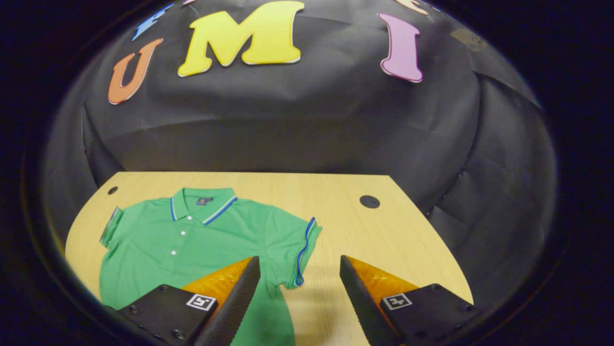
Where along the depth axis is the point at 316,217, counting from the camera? About 33.5 cm.
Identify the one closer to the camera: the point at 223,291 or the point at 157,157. The point at 223,291.
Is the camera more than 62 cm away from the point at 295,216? No.
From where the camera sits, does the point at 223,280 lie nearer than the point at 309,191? Yes.
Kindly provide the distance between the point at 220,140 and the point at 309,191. About 28.1 cm.
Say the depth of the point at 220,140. About 41.8 cm.
